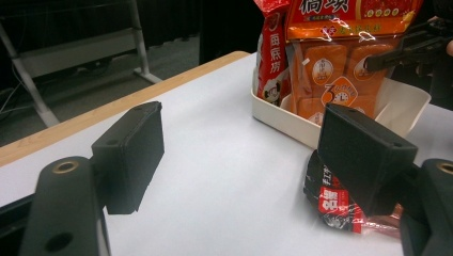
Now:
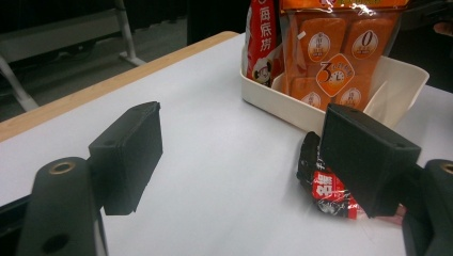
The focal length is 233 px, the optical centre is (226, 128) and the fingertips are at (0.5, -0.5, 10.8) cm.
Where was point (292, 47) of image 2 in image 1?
[297, 71]
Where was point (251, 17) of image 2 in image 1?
[262, 43]
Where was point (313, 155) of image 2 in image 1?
[319, 171]
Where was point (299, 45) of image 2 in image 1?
[304, 70]
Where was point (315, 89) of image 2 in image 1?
[321, 109]
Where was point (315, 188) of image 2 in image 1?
[321, 203]
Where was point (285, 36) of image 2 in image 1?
[291, 62]
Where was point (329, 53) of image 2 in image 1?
[332, 77]
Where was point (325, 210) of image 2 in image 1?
[331, 224]
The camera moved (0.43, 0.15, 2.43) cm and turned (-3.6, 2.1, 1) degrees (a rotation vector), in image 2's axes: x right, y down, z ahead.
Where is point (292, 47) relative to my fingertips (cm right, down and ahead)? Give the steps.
Match in image 1: (297, 71)
Lens distortion: small
With the camera's turn undone = (297, 71) rotated by (3.6, -2.1, -1) degrees = (288, 55)
Shift in y = 55 − 47 = 8 px, too small to triangulate
Estimated depth ≈ 30.4 cm
Right of the camera = (x − centre x) × depth / focal length = (292 − 226) × 30.4 / 233 = 8.6 cm
Down from the camera = (y − centre y) × depth / focal length = (47 − 128) × 30.4 / 233 = -10.6 cm
Offset = (right, down, depth) − fingertips = (8.6, -10.6, 30.4) − (0.5, -0.5, 10.8) = (8.1, -10.1, 19.6) cm
If I closed now, would that point be between the fingertips? no
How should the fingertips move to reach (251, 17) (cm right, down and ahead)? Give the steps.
Match in image 1: (262, 43)
Lens distortion: small
With the camera's turn undone = (262, 43) rotated by (3.6, -2.1, -1) degrees = (252, 26)
Shift in y = 26 − 17 = 9 px, too small to triangulate
Estimated depth ≈ 30.4 cm
Right of the camera = (x − centre x) × depth / focal length = (251 − 226) × 30.4 / 233 = 3.3 cm
Down from the camera = (y − centre y) × depth / focal length = (17 − 128) × 30.4 / 233 = -14.5 cm
Offset = (right, down, depth) − fingertips = (3.3, -14.5, 30.4) − (0.5, -0.5, 10.8) = (2.8, -14.0, 19.6) cm
If I closed now, would that point be between the fingertips? no
